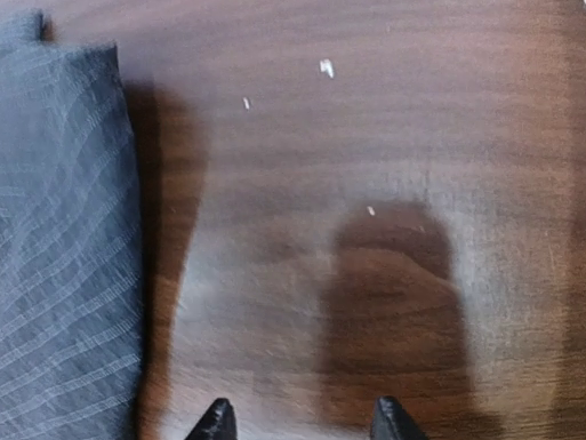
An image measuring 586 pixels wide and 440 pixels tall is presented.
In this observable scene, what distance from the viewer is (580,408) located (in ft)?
0.299

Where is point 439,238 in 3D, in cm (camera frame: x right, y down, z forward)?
(4.5, 0.6, 11.3)

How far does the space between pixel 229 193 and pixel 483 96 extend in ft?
0.310

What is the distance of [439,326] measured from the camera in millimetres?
109

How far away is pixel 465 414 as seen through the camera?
10.2cm

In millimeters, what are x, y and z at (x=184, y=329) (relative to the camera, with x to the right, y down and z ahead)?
(-39, 39, 132)

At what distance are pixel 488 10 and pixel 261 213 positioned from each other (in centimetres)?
11.4

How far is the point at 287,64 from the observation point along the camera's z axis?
137mm

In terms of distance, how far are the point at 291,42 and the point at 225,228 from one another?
0.074 metres

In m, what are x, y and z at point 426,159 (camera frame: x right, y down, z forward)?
(0.043, -0.019, 0.118)

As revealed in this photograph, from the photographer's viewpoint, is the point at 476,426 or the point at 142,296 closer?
the point at 476,426

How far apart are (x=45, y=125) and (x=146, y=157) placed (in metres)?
0.067

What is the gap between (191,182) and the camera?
14.0cm

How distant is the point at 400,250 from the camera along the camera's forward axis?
0.116m

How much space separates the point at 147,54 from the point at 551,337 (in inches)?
7.63

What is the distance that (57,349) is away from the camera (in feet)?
0.473

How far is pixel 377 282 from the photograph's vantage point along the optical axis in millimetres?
117

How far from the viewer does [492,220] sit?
109 mm

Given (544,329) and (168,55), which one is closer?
(544,329)

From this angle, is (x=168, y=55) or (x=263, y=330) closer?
(x=263, y=330)

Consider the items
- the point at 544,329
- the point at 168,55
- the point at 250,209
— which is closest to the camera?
the point at 544,329

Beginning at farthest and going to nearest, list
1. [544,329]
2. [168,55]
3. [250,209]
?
[168,55]
[250,209]
[544,329]

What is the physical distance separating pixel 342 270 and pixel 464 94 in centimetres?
7.2
